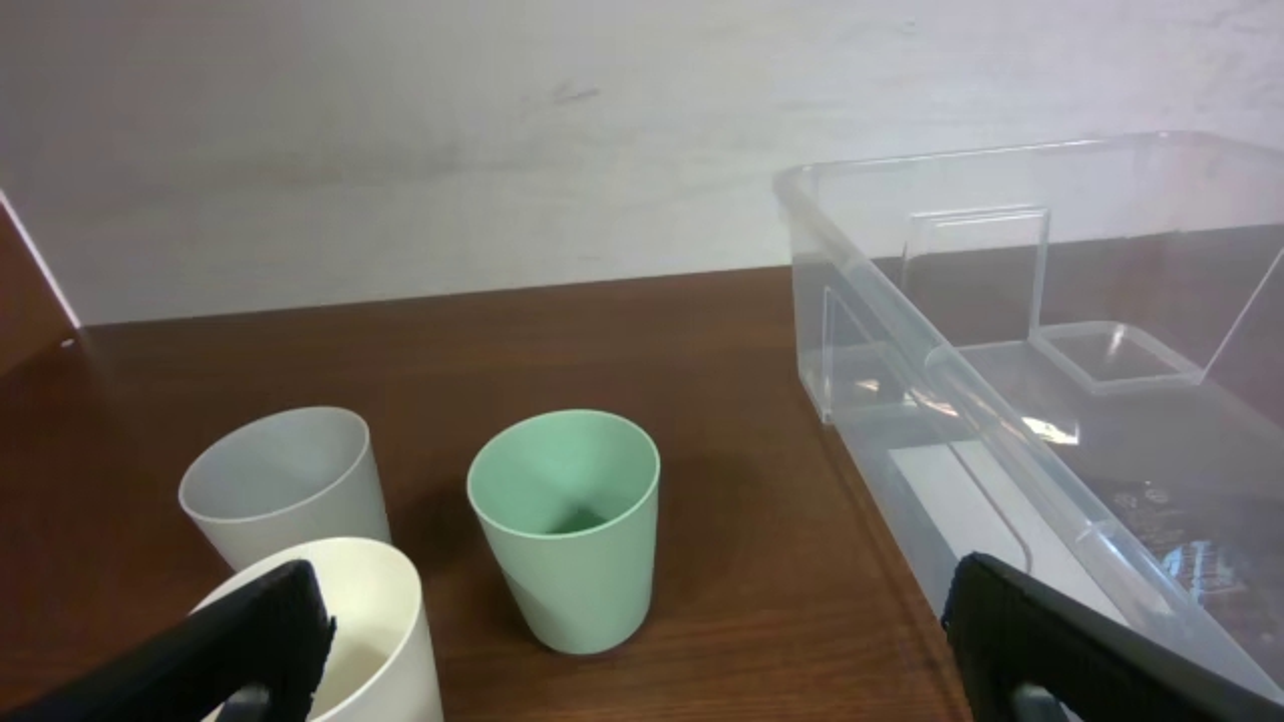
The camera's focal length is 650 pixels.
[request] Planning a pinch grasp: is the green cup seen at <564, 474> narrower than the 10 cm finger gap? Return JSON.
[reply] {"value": true}
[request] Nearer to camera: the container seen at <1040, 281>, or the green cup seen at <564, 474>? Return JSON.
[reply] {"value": "green cup"}
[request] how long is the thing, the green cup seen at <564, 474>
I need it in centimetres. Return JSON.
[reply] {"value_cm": 10.1}
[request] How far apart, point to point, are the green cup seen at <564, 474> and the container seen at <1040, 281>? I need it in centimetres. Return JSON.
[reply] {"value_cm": 35.2}
